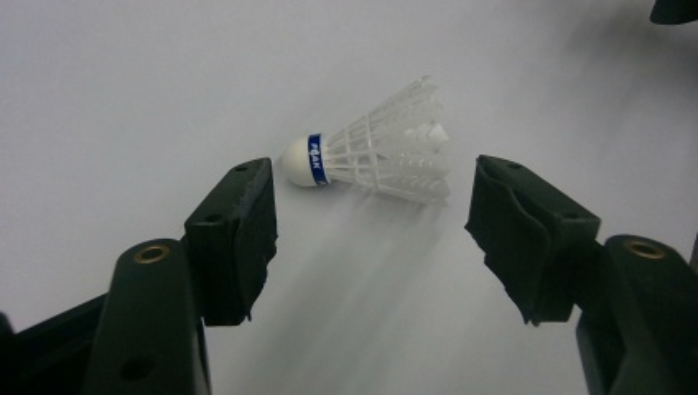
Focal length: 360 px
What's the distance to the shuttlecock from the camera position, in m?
The depth is 0.161 m.
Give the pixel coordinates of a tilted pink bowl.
The camera can't see the tilted pink bowl from here.
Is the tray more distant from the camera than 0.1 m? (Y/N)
I'd need a view that shows the tray, and this one doesn't.
